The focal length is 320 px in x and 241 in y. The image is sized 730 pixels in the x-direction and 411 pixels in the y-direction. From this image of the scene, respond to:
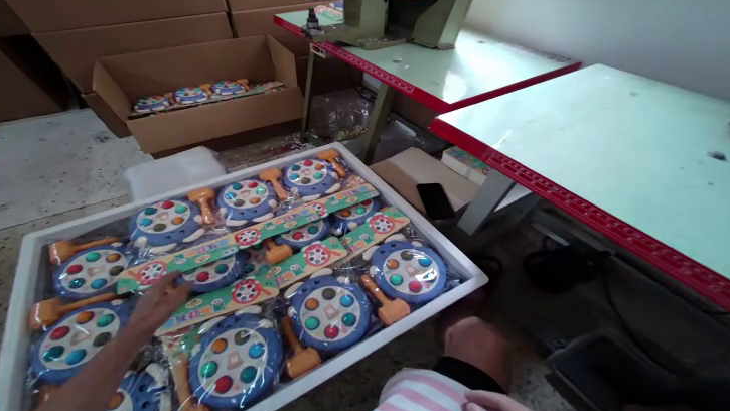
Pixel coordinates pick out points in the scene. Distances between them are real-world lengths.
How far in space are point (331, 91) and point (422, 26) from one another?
65.2 centimetres

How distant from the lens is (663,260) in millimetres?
411

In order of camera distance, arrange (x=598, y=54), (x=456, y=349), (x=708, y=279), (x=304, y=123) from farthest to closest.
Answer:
(x=304, y=123) > (x=598, y=54) > (x=456, y=349) > (x=708, y=279)

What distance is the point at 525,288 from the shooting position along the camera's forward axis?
1.095m

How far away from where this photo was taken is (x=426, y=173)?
1.116 metres

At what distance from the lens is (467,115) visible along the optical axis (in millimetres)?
543

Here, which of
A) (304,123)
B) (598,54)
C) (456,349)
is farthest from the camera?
(304,123)

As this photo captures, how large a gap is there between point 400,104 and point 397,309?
130.2 cm

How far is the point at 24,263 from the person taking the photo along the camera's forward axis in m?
0.696

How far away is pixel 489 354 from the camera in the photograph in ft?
1.919

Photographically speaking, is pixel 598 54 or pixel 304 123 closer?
pixel 598 54

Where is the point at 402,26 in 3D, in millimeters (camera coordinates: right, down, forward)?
(131, -786, 908)

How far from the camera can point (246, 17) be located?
121.9 cm

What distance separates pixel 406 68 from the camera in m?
0.768

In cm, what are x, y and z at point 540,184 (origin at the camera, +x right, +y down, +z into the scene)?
(24.4, -4.3, 46.5)

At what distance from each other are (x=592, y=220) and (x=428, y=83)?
20.57 inches

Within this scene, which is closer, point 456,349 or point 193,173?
point 456,349

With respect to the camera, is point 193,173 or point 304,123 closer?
point 193,173

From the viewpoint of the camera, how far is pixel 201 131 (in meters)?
1.146

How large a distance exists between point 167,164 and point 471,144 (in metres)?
0.982

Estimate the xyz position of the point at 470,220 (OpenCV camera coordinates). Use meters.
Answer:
(0.269, 0.041, 0.875)

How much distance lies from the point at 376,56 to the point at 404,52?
97 millimetres

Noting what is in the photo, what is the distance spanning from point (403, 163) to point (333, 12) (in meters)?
0.828
